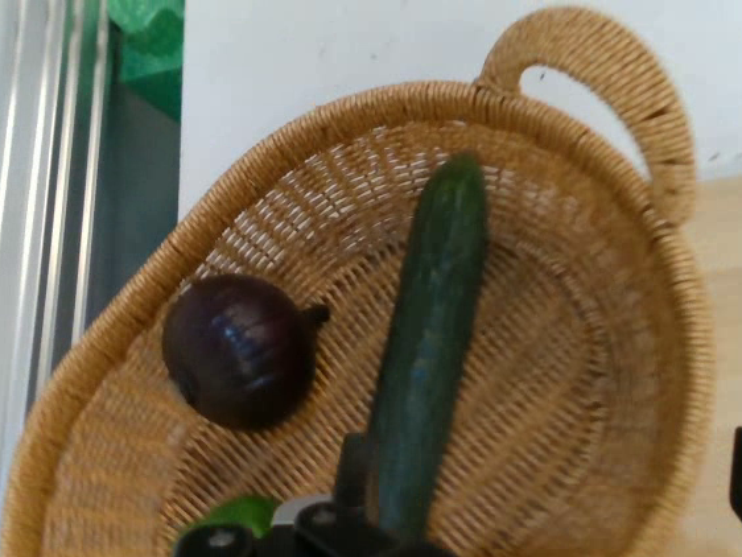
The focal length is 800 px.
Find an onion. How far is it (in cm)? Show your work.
Position in the image: (239, 350)
Edge pixels: (162, 332), (313, 370)
Size in pixels = √((313 − 162)² + (370 − 332)²) = 156 px
True size ≈ 7.5 cm
Depth = focal length × true size / size in pixels = 800 × 7.5 / 156 = 38.5 cm
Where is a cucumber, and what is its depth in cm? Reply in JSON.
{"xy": [427, 345], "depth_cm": 36.3}
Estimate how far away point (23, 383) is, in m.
0.556
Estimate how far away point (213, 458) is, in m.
0.444
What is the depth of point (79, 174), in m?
0.630
